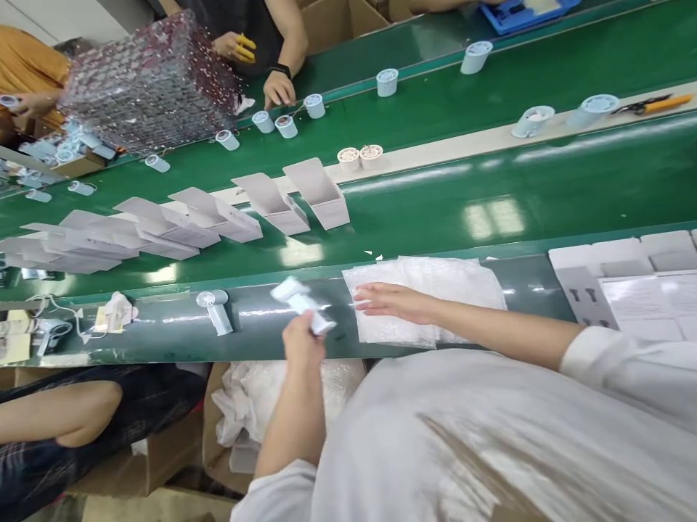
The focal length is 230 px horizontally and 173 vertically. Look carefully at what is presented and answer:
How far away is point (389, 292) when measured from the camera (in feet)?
1.25

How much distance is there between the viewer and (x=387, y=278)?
1.658 feet

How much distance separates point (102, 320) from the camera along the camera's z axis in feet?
2.17

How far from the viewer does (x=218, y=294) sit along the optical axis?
59.6 centimetres

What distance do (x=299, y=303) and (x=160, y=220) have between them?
42.5 centimetres

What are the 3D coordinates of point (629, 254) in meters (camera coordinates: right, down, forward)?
(0.547, -0.016, 0.535)

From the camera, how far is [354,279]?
52.3 centimetres

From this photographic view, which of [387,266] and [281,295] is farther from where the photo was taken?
[387,266]

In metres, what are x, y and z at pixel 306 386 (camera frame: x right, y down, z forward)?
(-0.065, 0.252, 0.336)

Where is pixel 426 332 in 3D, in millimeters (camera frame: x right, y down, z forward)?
(154, 191, 484)

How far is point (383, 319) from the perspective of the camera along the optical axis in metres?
0.51

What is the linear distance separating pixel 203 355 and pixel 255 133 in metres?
0.95

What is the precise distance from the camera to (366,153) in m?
0.59

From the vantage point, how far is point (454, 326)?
34.1 centimetres

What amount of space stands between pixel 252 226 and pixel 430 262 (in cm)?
45.2

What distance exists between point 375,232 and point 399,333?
1.018ft

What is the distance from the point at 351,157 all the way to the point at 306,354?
1.993 ft

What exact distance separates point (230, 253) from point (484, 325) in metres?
0.76

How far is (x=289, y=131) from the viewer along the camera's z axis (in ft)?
2.22
